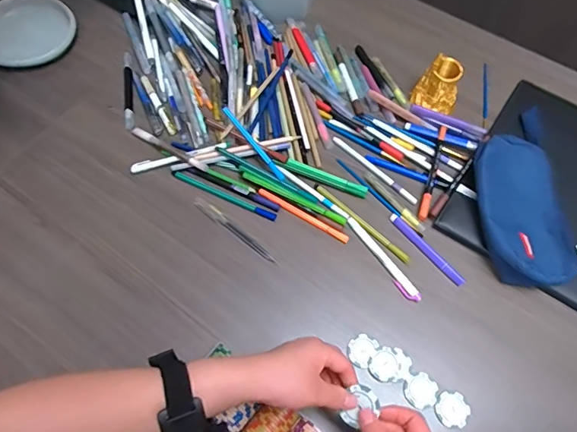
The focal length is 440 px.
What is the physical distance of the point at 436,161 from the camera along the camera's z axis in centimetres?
64.5

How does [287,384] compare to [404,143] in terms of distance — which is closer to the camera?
[287,384]

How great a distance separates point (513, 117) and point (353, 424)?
21.07 inches

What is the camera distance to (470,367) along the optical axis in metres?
0.52

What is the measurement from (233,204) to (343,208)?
6.04 inches

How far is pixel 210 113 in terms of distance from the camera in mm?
687

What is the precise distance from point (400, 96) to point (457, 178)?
169mm

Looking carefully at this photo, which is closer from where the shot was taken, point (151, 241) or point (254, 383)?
point (254, 383)

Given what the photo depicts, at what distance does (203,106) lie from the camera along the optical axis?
2.264 ft

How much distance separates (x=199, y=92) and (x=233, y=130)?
104mm

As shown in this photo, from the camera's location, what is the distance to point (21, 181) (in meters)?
0.63

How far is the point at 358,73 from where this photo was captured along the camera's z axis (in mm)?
730

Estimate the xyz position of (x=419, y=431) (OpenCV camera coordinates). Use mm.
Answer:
(118, 194, 396)

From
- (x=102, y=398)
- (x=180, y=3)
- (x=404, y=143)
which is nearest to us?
(x=102, y=398)

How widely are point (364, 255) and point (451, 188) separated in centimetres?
16.4

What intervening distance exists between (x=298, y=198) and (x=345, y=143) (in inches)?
4.68

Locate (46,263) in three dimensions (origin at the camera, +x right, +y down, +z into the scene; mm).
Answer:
(-307, 61, 578)

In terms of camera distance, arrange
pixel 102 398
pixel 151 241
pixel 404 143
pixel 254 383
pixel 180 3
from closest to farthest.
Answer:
pixel 102 398 < pixel 254 383 < pixel 151 241 < pixel 404 143 < pixel 180 3

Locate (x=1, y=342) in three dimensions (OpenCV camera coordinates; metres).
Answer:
(-0.339, 0.151, 0.541)

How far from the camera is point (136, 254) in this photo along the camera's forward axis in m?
0.59

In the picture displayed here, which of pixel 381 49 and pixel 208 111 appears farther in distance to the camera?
pixel 381 49

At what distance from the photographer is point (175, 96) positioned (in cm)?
69.5

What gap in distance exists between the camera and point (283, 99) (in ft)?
2.27
